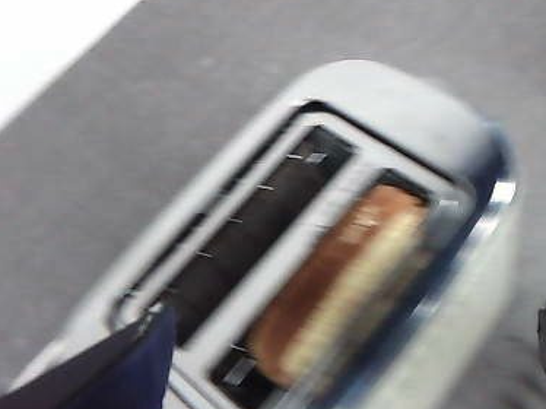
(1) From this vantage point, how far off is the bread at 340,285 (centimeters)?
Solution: roughly 28.4cm
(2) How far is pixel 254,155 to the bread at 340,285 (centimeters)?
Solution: roughly 12.4cm
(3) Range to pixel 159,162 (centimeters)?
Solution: roughly 63.4cm
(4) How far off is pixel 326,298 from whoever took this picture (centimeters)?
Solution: roughly 28.3cm
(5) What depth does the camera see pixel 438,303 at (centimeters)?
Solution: roughly 31.3cm
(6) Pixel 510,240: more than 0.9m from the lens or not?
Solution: no
